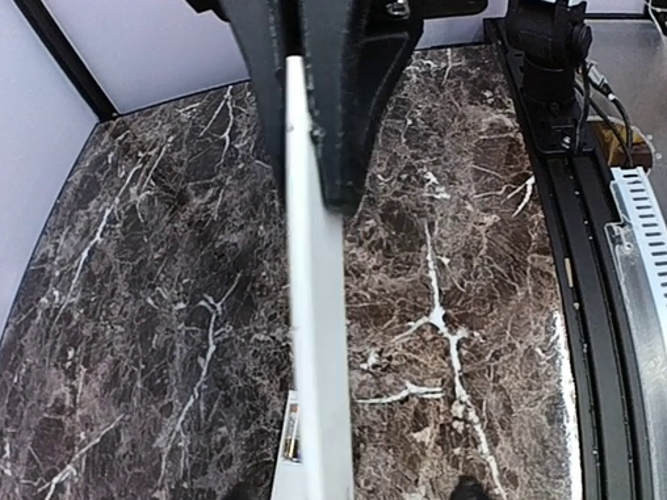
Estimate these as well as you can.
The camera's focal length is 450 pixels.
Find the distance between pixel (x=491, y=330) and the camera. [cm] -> approximately 36.0cm
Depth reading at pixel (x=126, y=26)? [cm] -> approximately 66.6cm
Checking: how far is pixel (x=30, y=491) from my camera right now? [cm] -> approximately 37.9cm
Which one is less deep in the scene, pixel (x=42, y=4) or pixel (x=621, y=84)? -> pixel (x=621, y=84)
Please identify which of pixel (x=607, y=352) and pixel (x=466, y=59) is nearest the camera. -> pixel (x=607, y=352)
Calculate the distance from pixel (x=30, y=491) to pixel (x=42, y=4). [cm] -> approximately 76.7cm
